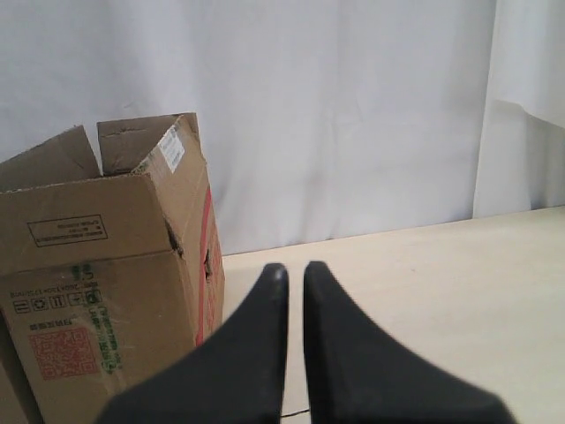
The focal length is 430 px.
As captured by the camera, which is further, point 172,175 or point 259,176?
point 259,176

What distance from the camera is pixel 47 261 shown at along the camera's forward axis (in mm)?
313

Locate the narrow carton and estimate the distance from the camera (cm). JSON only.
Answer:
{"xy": [97, 299], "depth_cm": 33.0}

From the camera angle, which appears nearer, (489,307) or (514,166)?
(489,307)

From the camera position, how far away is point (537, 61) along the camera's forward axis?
23.94 inches

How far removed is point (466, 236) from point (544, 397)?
0.314 meters

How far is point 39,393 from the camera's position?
35.7cm

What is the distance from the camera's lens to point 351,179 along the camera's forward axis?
0.669m

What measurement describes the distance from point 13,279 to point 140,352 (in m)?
0.109

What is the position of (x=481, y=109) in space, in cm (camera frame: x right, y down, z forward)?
(29.8, -12.6, 65.3)

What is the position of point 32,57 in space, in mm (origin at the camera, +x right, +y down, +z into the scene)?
(-313, -172, 552)

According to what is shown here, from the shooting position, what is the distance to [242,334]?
0.078 meters

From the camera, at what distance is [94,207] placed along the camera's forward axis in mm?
296

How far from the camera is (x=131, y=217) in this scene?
1.002 ft

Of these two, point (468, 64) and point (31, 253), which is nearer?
point (31, 253)

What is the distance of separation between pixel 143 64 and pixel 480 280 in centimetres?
51.0

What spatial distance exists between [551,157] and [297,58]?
435mm

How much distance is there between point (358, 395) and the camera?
56 millimetres
